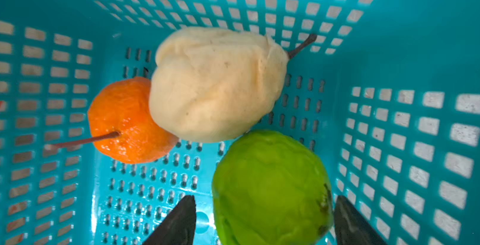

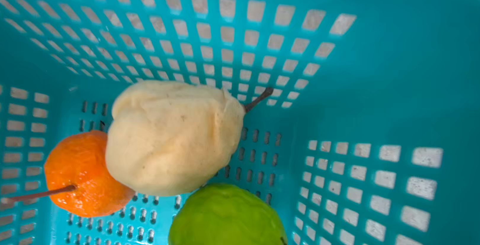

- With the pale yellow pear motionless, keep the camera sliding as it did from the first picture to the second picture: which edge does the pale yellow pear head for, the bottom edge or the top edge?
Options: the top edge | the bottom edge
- the bottom edge
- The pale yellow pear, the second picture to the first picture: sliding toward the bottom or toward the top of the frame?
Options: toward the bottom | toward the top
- toward the top
